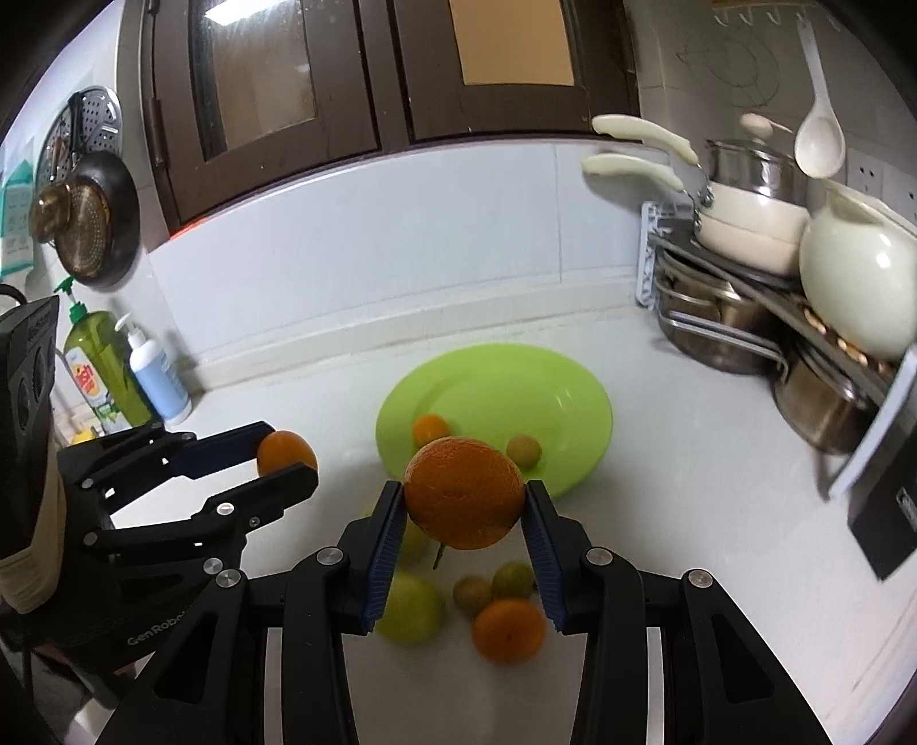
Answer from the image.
Prompt: Moving straight from the camera at a steady speed, which of the brownish-yellow round fruit seen at [281, 449] or the soap bottle seen at [173, 407] would be reached later?
1: the soap bottle
2: the brownish-yellow round fruit
Response: 1

Prompt: A hand reaching in from which edge of the photo is less likely to knock the soap bottle seen at [173, 407], left or right?
1: left
2: right
Response: 2

Prompt: Which statement about distance from the camera is true: the soap bottle seen at [173, 407] is nearer or the brownish-yellow round fruit seen at [281, 449] is nearer?
1: the brownish-yellow round fruit is nearer
2: the soap bottle is nearer
Response: 1

Prompt: If the brownish-yellow round fruit seen at [281, 449] were exchanged with the orange seen at [463, 490], would the brownish-yellow round fruit seen at [281, 449] have to travel rightward in the camera's view?
1: no
2: yes
Response: 2

